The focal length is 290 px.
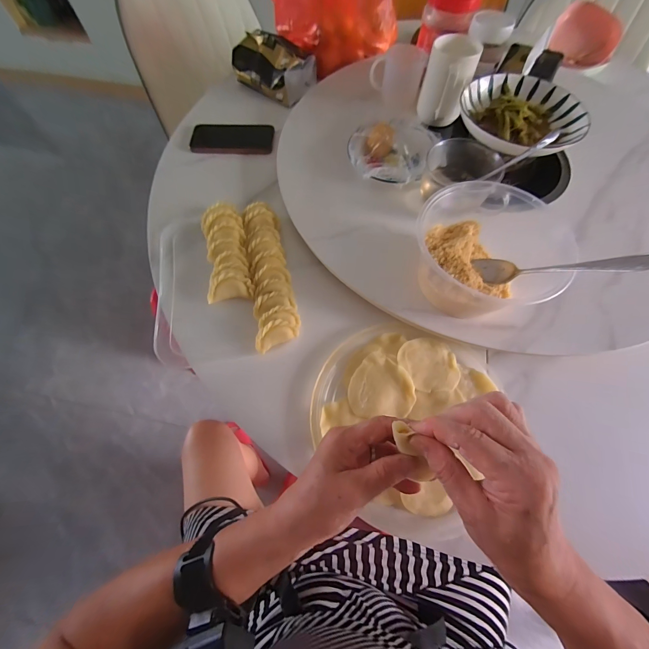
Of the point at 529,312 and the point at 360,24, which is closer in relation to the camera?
the point at 529,312

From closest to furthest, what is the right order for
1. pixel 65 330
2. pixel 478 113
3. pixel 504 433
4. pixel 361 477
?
pixel 504 433 → pixel 361 477 → pixel 478 113 → pixel 65 330

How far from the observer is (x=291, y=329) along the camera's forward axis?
1.250 feet

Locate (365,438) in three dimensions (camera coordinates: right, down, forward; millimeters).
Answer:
(36, 99, 248)

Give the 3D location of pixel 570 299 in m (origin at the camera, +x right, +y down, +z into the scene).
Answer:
(0.339, -0.034, 0.395)

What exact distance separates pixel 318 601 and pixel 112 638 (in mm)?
246

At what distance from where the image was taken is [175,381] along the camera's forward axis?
3.789 ft

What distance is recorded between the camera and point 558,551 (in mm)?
190

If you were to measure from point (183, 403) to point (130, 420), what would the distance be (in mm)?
197

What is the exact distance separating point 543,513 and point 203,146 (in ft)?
2.309

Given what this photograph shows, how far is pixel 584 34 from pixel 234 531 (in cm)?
117.3

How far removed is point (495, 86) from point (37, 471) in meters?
1.744

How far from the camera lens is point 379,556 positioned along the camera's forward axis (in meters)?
0.480

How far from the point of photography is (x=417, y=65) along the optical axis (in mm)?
522

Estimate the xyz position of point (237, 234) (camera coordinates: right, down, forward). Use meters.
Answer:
(-0.134, -0.138, 0.442)

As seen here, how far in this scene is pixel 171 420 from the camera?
3.668 ft

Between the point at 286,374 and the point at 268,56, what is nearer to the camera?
the point at 286,374

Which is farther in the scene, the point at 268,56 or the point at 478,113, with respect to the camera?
the point at 268,56

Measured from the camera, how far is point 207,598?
239mm

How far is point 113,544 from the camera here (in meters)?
1.020

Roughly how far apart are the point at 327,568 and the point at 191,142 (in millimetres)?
795

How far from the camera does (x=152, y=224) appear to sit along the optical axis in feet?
1.520

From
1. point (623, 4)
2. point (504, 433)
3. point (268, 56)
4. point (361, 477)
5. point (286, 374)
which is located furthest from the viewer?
point (623, 4)
